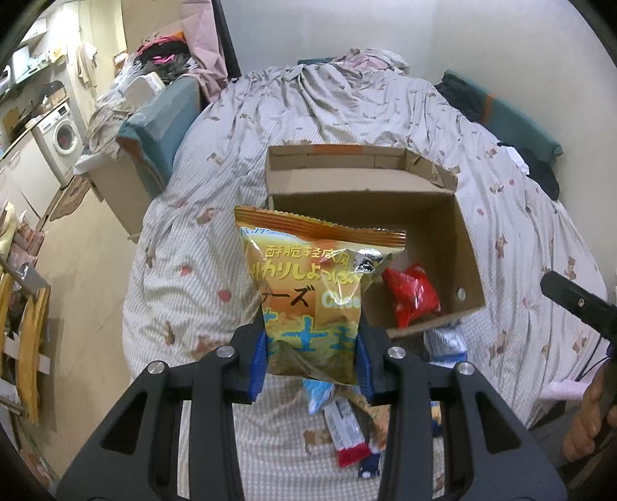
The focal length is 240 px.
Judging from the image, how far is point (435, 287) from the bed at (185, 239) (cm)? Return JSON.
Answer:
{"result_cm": 45.9}
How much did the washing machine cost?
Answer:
I can't tell the washing machine's price from the photo.
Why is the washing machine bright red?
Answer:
The washing machine is actually white, not red.
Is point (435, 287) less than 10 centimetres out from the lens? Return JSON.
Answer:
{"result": false}
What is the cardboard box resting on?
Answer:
A bed with a patterned sheet
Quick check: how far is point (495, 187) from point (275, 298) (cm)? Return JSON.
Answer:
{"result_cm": 71.5}
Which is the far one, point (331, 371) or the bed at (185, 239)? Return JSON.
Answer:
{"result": "bed at (185, 239)"}
